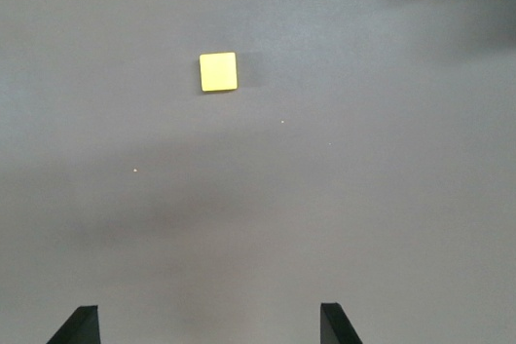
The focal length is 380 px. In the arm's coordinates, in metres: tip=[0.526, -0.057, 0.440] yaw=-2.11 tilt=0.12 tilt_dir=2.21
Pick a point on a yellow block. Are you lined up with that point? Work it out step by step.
Yellow block: at (218, 67)
Going straight down, the gripper lands at: (237, 149)
Offset right in the image ≈ -0.025 m
Offset up in the image ≈ 0.123 m
Image right, in the arm's axes = (cos(yaw), sin(yaw)) = (cos(-2.11), sin(-2.11)) = (-0.513, -0.858)
Image up, in the arm's axes = (-sin(yaw), cos(yaw)) = (0.858, -0.513)
Move = offset right × image right + offset up × image up = -0.025 × (-0.513, -0.858) + 0.123 × (0.858, -0.513) = (0.118, -0.042) m
Goal = tip + move = (0.526, -0.057) + (0.118, -0.042) = (0.644, -0.099) m
Distance to move = √(0.118² + (-0.042)²) = 0.125 m
Lined up (within 0.02 m)? 0.125 ≥ 0.02, so no
